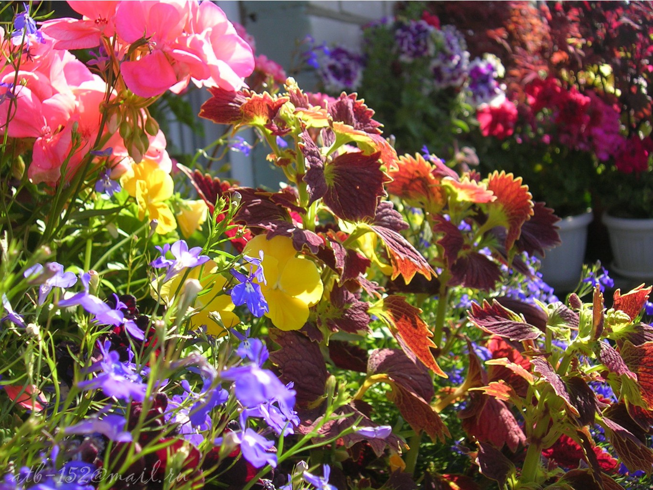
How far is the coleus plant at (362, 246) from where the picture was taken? Looks like 24.4 in.
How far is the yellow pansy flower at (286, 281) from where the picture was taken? Looks like 21.6 in.
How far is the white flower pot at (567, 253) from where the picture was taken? Looks like 56.6 in.
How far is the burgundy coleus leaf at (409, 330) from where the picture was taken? Looks like 22.6 in.
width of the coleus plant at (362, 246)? It measures about 9.6 in.
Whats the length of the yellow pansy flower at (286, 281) close to 2.4 in
